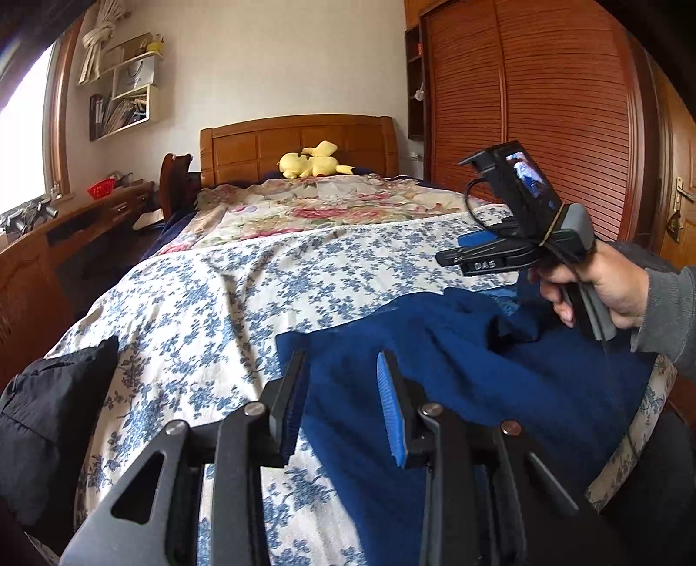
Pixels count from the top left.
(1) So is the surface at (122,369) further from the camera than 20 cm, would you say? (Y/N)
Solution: Y.
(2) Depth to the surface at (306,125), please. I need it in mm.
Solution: About 1661 mm.
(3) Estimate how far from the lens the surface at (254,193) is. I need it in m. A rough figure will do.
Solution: I'd estimate 1.40 m.
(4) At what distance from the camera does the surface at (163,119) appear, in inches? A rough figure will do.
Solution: 53 in from the camera.
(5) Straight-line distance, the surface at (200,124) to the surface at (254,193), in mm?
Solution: roughly 865 mm
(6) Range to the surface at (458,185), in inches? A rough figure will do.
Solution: It's 57 in away.
